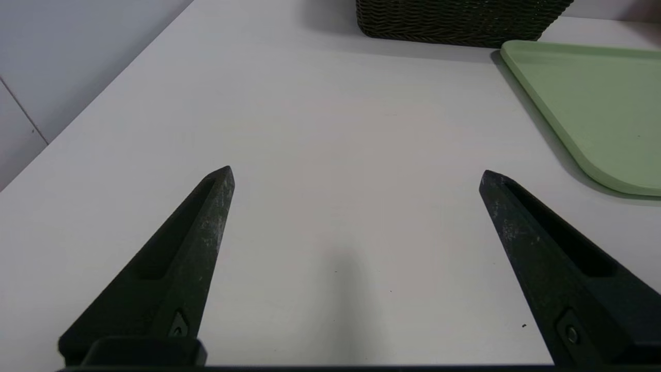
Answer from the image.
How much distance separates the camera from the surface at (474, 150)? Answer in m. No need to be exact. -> 0.28 meters
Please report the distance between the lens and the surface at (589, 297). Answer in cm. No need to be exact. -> 7 centimeters
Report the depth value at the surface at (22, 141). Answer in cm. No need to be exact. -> 25 centimeters
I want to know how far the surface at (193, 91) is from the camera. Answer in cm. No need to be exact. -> 32 centimeters
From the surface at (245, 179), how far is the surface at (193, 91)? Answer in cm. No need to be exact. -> 14 centimeters
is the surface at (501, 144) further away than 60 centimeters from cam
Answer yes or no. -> no
